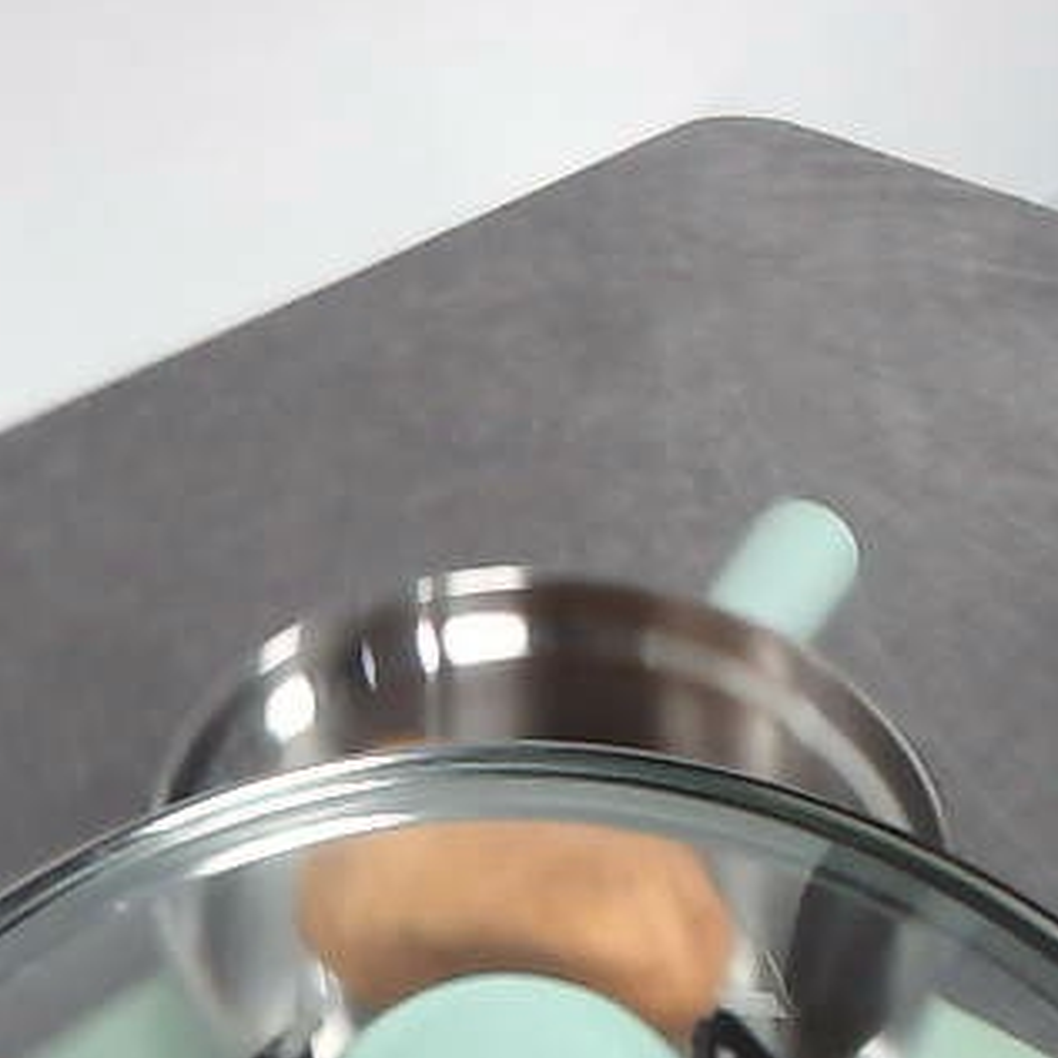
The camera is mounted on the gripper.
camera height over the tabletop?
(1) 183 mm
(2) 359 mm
2
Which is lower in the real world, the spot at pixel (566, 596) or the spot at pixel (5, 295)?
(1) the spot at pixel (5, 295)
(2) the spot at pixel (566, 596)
1
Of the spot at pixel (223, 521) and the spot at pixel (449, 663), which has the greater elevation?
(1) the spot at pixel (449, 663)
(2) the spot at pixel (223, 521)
1
